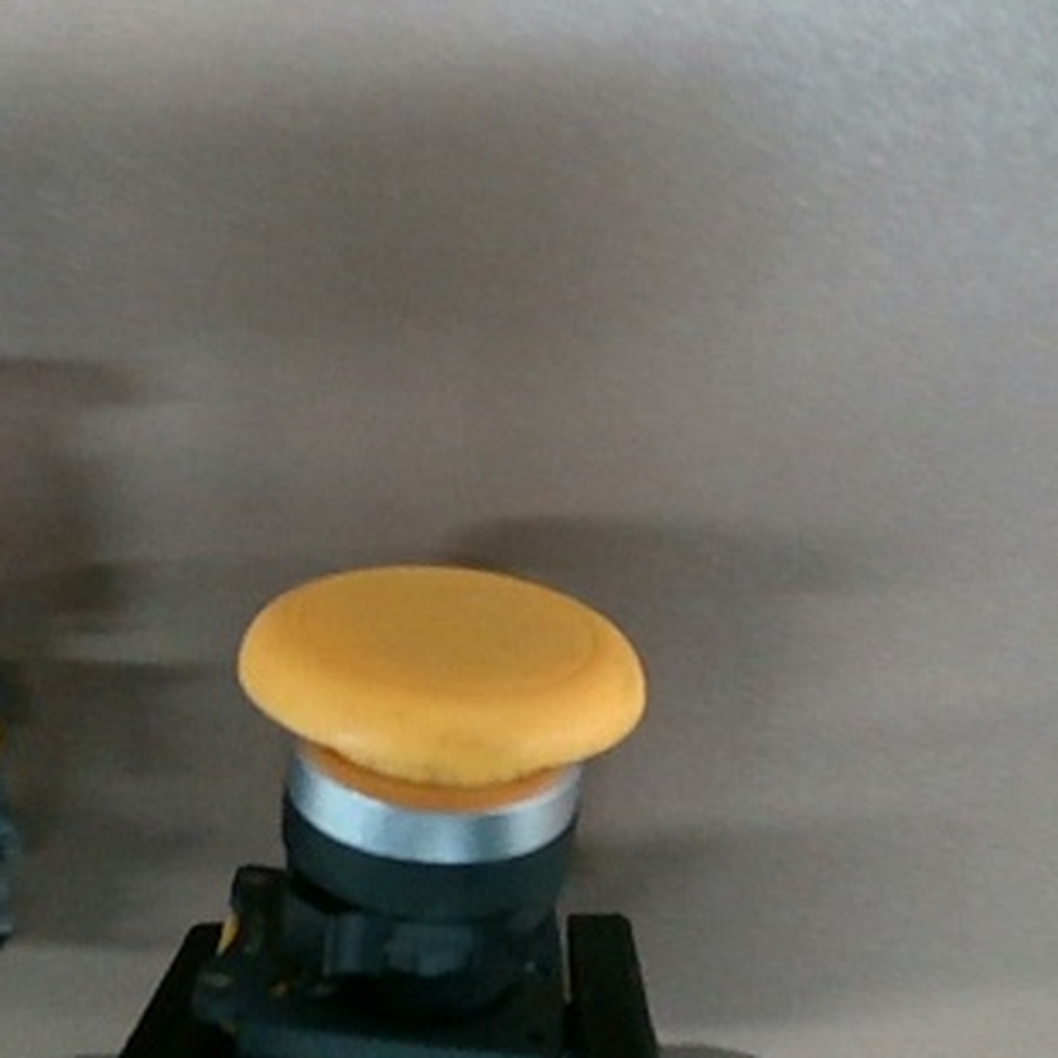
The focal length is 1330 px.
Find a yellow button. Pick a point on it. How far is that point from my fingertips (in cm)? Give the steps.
Where the fingertips would meet: pixel (405, 988), depth ~ 16.4 cm
Yellow button: pixel (435, 674), depth ~ 11.8 cm
Ahead = object depth - fingertip depth = 11.8 - 16.4 = -4.6 cm
Right of the fingertips ~ 0.6 cm
Down from the fingertips ~ -4.5 cm
Distance = sqrt(ahead**2 + right**2 + down**2) = sqrt((-4.6)**2 + 0.6**2 + (-4.5)**2) = 6.5 cm
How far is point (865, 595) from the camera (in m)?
0.155
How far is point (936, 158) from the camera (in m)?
0.140
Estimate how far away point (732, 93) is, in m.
0.139
